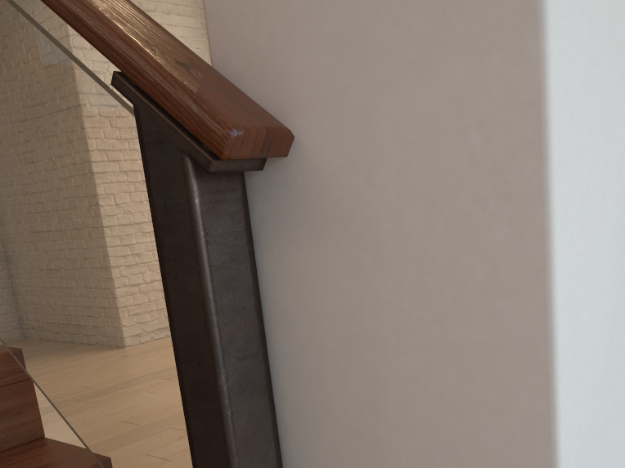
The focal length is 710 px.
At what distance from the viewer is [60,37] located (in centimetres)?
523

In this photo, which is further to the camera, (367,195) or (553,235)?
(367,195)

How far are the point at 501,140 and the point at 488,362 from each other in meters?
0.22

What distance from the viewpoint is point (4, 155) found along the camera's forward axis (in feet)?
4.05

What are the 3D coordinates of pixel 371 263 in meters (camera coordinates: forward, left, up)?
(0.83, -0.07, -0.03)

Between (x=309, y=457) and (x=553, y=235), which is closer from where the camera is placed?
(x=553, y=235)

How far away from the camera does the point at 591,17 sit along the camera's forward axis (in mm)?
750

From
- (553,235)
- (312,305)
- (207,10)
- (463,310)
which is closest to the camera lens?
(553,235)

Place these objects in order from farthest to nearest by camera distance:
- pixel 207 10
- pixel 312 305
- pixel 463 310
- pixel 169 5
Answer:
pixel 169 5 → pixel 207 10 → pixel 312 305 → pixel 463 310

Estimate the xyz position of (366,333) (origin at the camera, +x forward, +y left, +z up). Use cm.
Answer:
(85, -6, -12)

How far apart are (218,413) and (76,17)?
1.71 feet

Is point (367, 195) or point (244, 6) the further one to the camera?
point (244, 6)

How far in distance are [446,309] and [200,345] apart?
32 centimetres

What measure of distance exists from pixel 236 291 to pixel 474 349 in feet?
1.05

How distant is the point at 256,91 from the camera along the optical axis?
3.02ft

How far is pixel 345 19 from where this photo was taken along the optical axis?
2.69ft

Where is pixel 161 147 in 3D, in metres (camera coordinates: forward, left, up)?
(0.90, 0.18, 0.10)

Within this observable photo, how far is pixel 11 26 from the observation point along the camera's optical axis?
1159mm

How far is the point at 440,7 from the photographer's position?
0.74 meters

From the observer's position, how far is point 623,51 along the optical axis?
0.82m

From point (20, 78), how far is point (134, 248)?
34 centimetres

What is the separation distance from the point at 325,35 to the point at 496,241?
302 millimetres

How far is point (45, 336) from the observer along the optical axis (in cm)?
125
